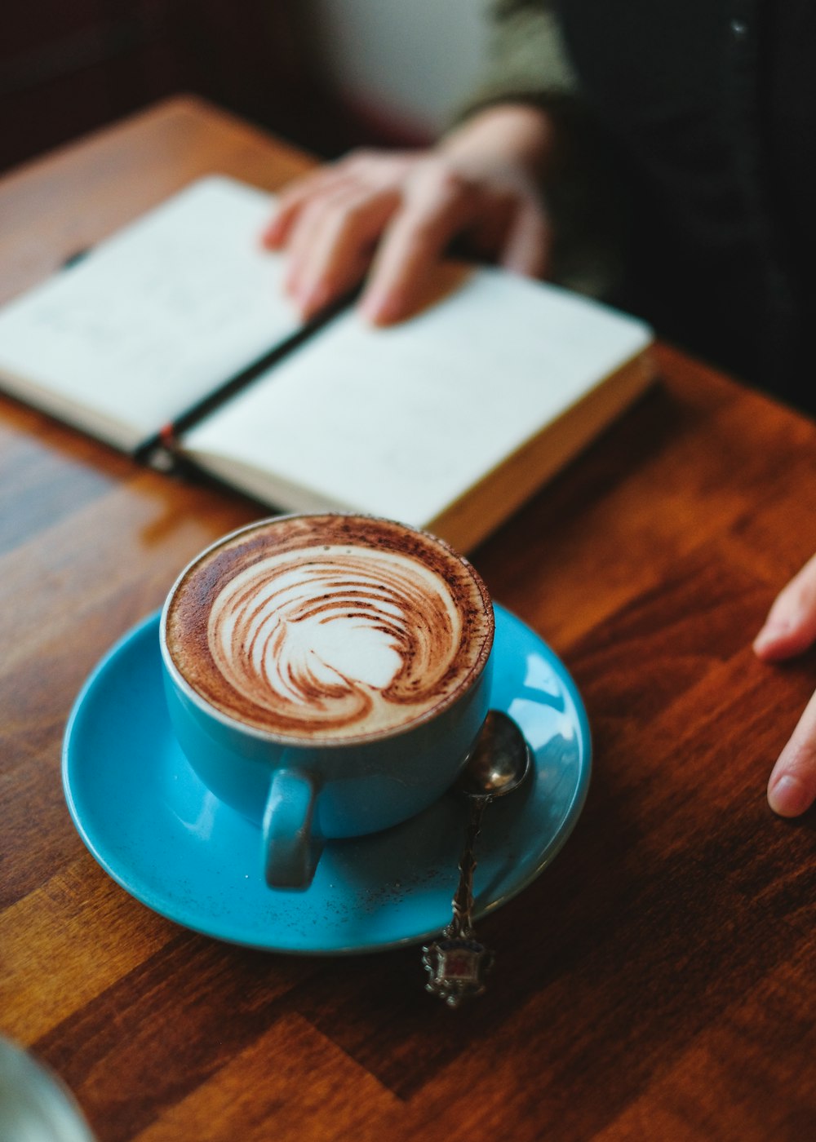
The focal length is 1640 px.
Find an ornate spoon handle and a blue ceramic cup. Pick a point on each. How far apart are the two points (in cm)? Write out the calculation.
Ornate spoon handle: at (459, 939), depth ≈ 46.0 cm
Blue ceramic cup: at (321, 761), depth ≈ 44.1 cm
Gap across the image ≈ 6.4 cm
Depth gap = 46.0 − 44.1 = 1.9 cm
Straight-line distance = √(gap across the image² + depth gap²) = √(6.4² + 1.9²) = 6.7 cm
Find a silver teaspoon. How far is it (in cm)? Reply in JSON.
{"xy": [481, 788], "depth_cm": 49.1}
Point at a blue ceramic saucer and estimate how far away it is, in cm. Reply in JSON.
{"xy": [351, 876], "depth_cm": 47.0}
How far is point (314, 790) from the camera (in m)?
0.44
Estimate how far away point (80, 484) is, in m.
0.65
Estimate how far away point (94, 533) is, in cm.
62.9
